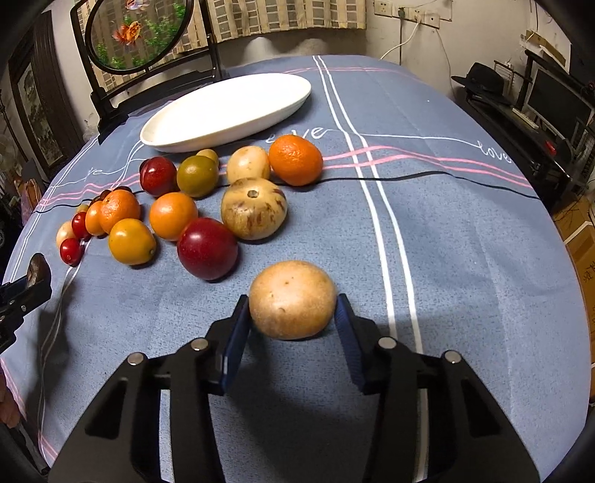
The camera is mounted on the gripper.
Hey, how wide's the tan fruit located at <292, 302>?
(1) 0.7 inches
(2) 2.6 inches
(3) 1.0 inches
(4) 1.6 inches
4
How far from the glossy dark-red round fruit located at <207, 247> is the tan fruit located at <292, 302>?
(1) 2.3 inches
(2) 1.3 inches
1
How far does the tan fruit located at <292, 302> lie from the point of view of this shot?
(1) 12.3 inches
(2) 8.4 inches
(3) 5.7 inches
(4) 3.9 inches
4
